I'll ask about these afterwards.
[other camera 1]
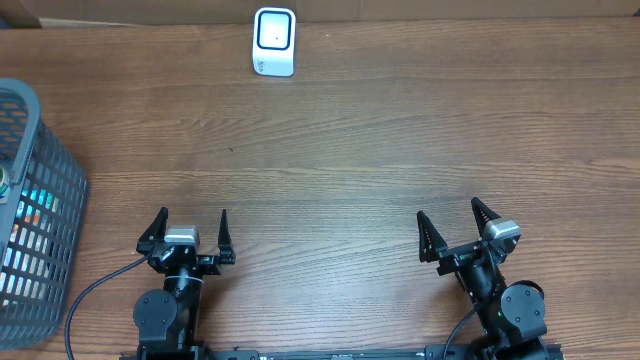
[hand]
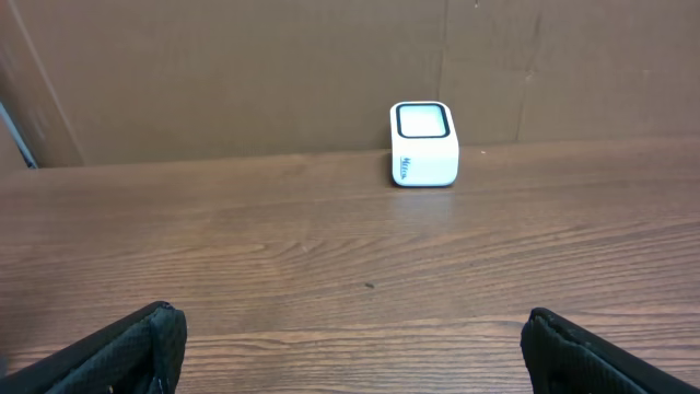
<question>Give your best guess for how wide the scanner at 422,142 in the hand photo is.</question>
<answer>About 3.5 inches.</answer>
